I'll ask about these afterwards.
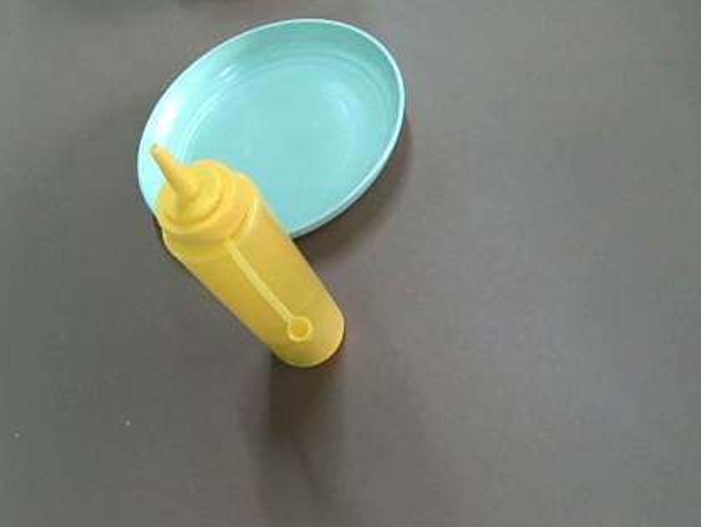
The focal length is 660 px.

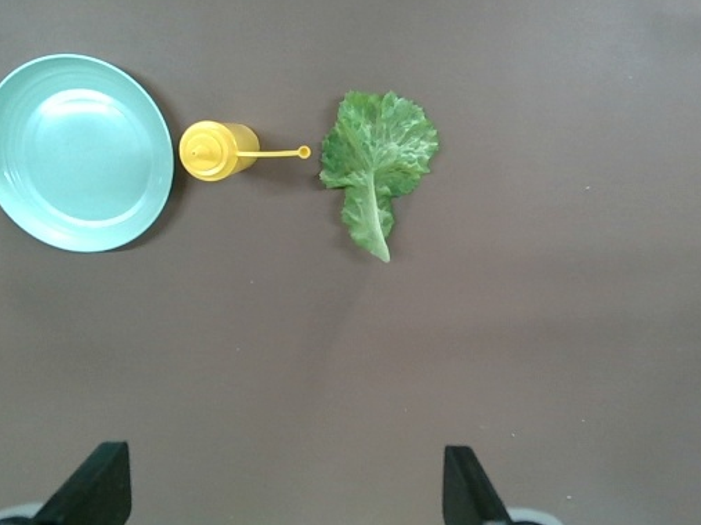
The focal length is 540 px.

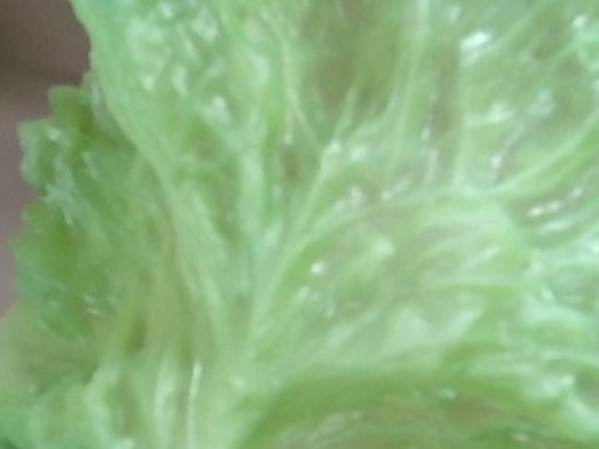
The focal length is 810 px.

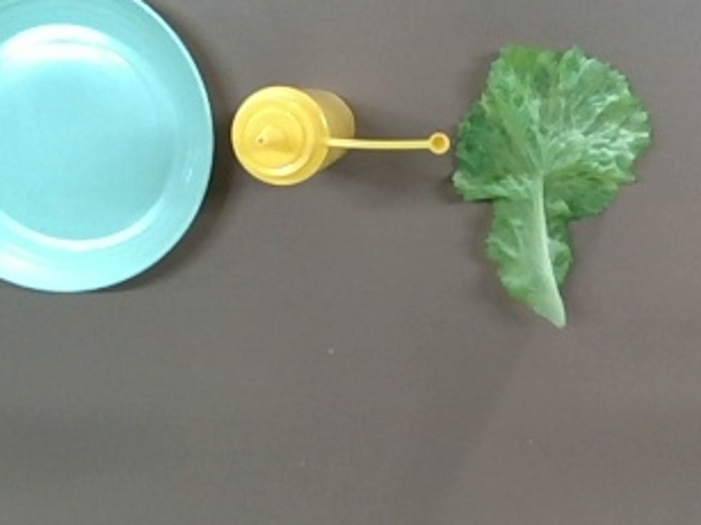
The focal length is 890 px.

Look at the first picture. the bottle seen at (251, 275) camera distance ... 29.4 cm
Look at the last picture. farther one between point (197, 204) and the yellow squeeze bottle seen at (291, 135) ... point (197, 204)
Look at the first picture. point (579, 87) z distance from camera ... 44.2 cm
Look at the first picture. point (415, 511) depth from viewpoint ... 33.1 cm
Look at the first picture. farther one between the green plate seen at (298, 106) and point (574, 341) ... the green plate seen at (298, 106)
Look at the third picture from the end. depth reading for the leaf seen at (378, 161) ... 54.8 cm
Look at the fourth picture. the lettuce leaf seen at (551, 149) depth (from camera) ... 53.9 cm
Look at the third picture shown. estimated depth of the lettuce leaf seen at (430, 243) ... 8.1 cm
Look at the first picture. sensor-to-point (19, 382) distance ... 44.6 cm
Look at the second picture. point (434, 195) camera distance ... 58.2 cm
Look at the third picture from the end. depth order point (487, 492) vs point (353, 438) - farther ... point (353, 438)
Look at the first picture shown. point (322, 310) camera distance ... 35.8 cm
